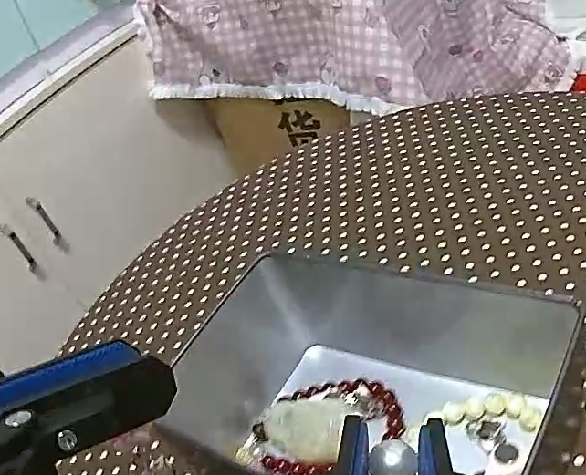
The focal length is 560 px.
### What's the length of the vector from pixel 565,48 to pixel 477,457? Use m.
About 1.207 meters.

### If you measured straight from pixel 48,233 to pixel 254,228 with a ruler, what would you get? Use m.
About 0.680 meters.

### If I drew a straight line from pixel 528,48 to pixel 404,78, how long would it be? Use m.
About 0.494 meters.

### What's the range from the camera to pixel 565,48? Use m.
About 1.141 meters.

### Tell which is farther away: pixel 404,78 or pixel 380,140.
Pixel 404,78.

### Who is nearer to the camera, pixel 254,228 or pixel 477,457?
Pixel 477,457.

